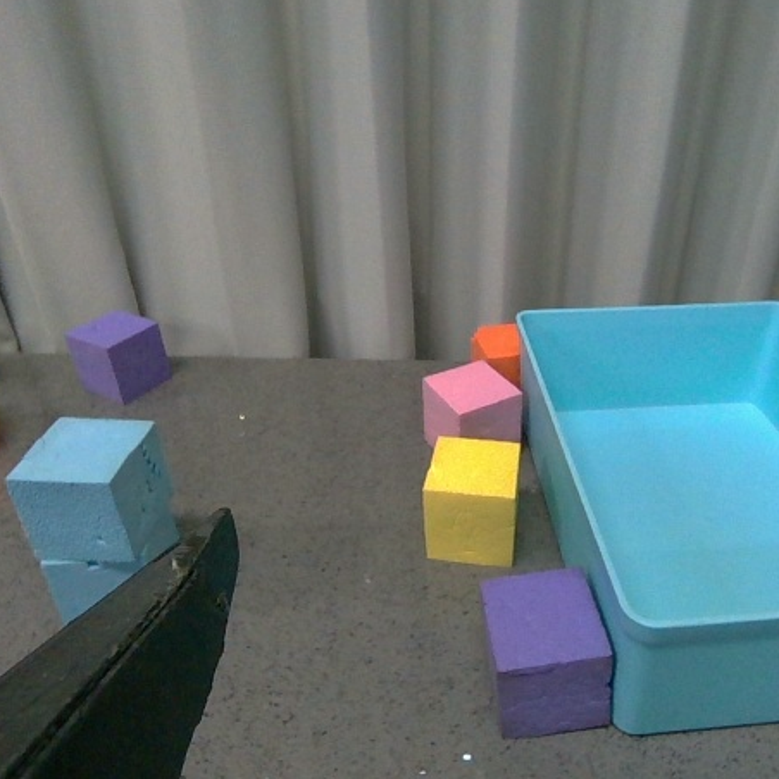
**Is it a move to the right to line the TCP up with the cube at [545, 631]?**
Yes

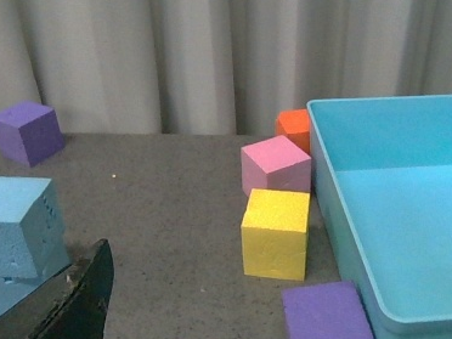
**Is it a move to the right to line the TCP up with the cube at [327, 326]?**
Yes

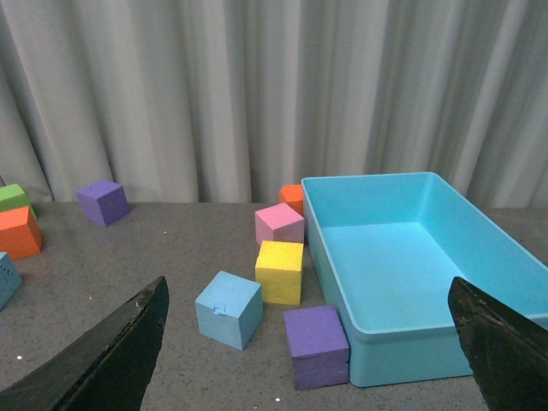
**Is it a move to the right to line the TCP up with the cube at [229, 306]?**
No

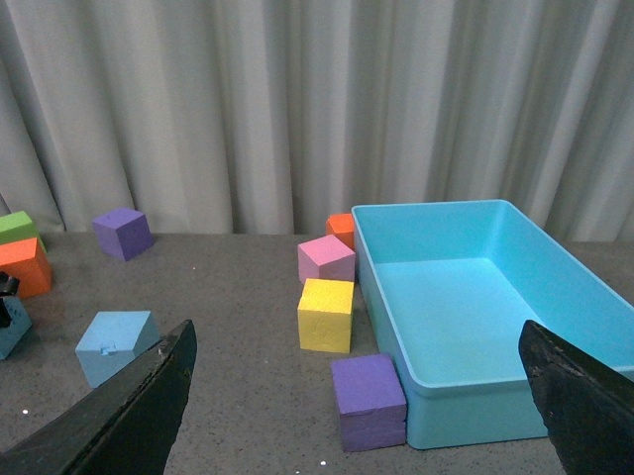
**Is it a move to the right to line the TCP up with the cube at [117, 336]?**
No

